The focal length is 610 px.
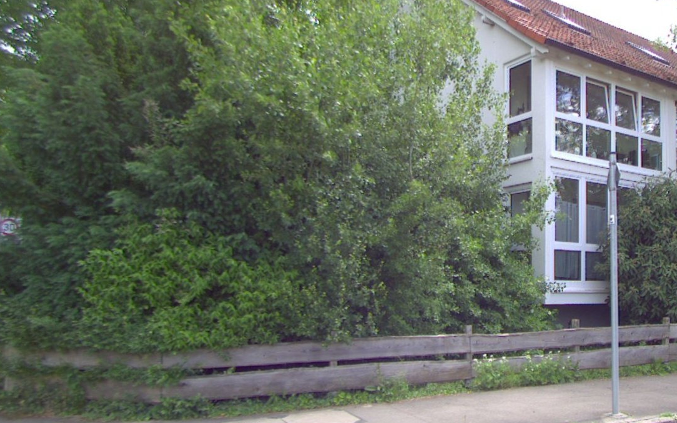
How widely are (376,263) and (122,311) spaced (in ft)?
10.3

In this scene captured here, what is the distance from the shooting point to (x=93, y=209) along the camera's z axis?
27.2 feet

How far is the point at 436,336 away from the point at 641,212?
6.51 meters

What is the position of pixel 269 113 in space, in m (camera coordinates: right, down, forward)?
(-0.77, -1.09, 7.61)

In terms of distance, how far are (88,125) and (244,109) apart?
1812mm

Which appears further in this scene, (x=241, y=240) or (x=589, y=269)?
(x=589, y=269)

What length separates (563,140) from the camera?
13.4 metres

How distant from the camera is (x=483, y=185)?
11.4m

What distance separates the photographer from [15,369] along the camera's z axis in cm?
826

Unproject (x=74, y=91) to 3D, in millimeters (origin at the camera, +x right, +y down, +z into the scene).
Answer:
(-3116, -1353, 8273)

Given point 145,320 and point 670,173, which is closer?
point 145,320

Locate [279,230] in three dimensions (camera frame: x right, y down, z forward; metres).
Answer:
(-0.73, 0.24, 8.09)

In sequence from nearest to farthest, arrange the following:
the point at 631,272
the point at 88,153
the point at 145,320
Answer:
1. the point at 145,320
2. the point at 88,153
3. the point at 631,272

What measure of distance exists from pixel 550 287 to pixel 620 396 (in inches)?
214

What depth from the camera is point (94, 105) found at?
319 inches

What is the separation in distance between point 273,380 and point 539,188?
19.3 feet

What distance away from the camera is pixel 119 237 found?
304 inches

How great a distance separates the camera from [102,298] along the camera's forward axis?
25.3ft

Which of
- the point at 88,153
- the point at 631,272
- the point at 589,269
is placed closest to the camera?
the point at 88,153

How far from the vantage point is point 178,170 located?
7.64 meters

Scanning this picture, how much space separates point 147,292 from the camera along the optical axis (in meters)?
7.63

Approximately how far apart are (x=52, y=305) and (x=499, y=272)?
7262mm

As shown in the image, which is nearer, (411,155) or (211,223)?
(211,223)
